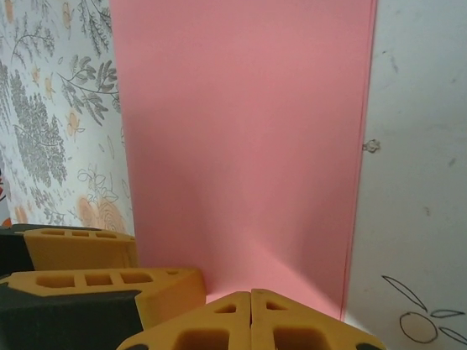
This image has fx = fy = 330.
Which way and how far, on each of its three axes, should the hand travel to reach the salmon-pink paper sheet at (243,78)?
=> Left: 0.2 centimetres, up: 5.7 centimetres and forward: 3.6 centimetres
